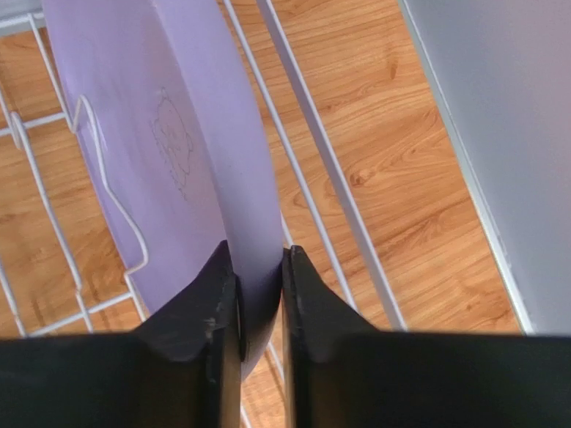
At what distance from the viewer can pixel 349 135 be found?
0.326m

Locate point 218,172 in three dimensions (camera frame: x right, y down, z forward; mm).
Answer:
(-15, -9, 104)

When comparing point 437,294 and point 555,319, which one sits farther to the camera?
point 555,319

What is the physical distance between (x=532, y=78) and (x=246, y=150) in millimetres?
281

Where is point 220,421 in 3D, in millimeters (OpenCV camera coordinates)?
(-11, 34, 78)

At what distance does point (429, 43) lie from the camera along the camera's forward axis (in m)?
0.386

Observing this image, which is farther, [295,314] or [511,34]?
[511,34]

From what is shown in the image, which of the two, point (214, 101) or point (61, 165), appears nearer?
point (214, 101)

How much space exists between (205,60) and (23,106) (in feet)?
0.690

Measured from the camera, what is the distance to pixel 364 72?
0.334m

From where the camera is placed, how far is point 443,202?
0.347 metres

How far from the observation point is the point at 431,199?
344 millimetres

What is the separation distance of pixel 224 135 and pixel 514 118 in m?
0.297

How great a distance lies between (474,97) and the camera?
1.194 feet

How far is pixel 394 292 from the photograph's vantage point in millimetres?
329

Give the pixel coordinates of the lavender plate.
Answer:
[152, 124]

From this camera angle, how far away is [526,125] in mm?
332

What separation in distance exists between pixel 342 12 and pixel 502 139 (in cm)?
15.0
